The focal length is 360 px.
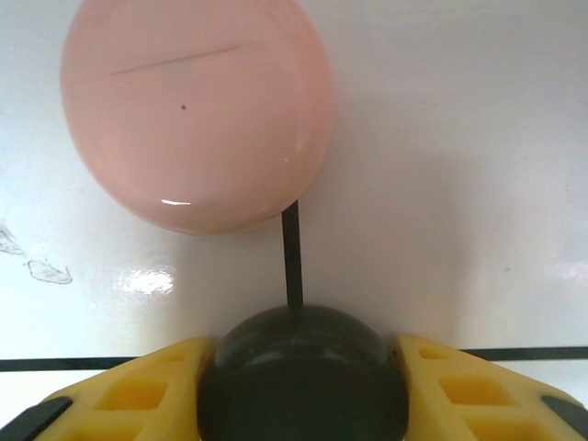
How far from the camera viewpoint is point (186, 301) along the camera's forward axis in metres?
0.092

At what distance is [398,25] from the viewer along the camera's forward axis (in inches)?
2.85

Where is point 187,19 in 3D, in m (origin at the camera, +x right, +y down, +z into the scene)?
(-0.018, -0.035, 0.061)

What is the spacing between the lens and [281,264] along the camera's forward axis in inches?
3.47

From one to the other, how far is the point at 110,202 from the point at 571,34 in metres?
0.105

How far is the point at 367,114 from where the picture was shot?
0.078m

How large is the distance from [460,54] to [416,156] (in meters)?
0.022

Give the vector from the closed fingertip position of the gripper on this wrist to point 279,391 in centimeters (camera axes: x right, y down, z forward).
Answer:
(-0.5, 0.0, -1.8)

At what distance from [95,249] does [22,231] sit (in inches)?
0.72

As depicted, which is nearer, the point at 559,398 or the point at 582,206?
the point at 559,398

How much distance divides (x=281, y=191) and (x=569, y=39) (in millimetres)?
65

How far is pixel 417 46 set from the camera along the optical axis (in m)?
0.073

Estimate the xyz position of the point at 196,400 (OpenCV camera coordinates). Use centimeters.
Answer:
(-2.2, 3.9, 8.0)

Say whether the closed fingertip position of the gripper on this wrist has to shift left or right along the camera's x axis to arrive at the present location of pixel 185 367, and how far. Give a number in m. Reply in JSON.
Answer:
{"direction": "left", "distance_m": 0.025}

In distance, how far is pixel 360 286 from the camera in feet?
0.292

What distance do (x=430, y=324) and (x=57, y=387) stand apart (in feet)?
0.340

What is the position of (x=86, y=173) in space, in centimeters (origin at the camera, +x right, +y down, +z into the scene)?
(-4.8, -1.2, 8.3)

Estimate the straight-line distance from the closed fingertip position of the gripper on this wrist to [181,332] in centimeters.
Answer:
3.2

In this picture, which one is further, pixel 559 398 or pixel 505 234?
pixel 505 234

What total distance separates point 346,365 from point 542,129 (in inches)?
2.57

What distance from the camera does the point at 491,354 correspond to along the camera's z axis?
3.68 inches

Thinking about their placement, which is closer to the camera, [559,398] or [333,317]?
[559,398]

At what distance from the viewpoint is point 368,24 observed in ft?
0.238

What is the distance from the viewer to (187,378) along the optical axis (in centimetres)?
7.5
